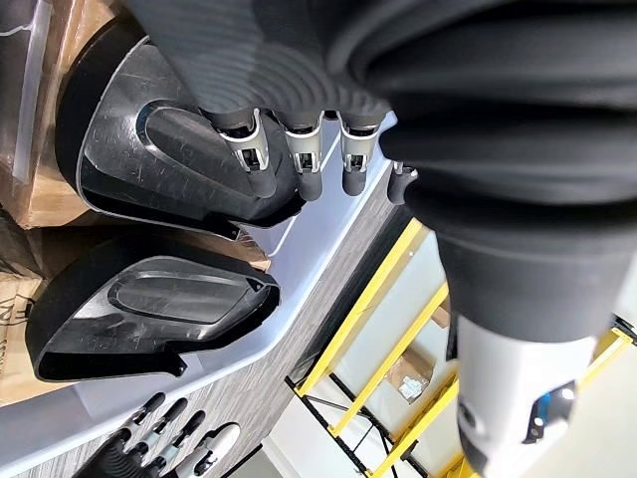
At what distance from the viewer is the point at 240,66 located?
79 millimetres

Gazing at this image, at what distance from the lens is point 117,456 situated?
244mm

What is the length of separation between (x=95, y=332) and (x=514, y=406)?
0.34m

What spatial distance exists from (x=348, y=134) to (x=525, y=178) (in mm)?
105

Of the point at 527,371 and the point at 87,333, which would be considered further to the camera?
the point at 87,333

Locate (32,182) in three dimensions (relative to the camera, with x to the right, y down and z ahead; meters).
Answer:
(-0.234, -0.059, 0.249)

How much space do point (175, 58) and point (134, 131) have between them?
0.24 meters

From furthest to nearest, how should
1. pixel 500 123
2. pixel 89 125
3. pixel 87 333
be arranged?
pixel 87 333
pixel 89 125
pixel 500 123

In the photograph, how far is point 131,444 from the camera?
0.26 metres

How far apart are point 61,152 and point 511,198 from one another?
0.30 meters

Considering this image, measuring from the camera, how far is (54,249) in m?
0.28

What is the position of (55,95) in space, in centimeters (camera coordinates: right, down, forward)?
(-19.5, -11.7, 22.5)

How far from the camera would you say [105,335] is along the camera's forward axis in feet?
1.00

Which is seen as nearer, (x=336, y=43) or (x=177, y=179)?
(x=336, y=43)

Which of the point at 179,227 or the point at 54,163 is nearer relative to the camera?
the point at 54,163

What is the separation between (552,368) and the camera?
0.202 ft

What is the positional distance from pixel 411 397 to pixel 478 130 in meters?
1.84

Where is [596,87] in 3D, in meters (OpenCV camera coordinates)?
(0.035, -0.022, 0.041)

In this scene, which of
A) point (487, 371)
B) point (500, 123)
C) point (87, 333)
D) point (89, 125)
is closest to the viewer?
point (500, 123)

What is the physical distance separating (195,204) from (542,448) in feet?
1.22

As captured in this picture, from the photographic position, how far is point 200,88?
0.295 ft

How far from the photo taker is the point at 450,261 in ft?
0.22

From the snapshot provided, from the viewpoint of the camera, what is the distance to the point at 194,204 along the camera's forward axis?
1.194ft
